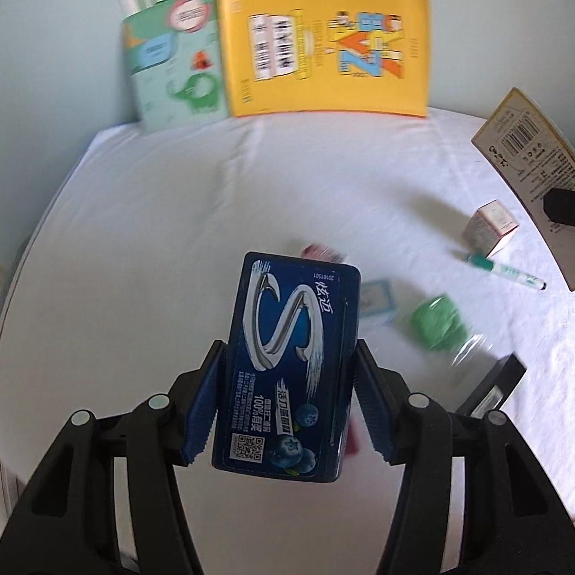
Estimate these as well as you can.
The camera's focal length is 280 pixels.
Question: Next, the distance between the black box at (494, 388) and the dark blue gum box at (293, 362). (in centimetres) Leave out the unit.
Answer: 18.5

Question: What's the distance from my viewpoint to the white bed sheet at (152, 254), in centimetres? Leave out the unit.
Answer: 28.7

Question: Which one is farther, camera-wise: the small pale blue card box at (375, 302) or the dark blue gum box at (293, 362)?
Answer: small pale blue card box

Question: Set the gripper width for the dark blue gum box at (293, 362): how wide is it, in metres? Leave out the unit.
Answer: 0.049

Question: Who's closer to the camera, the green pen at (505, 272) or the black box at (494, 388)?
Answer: black box

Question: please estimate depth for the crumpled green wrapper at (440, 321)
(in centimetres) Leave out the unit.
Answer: 21.5

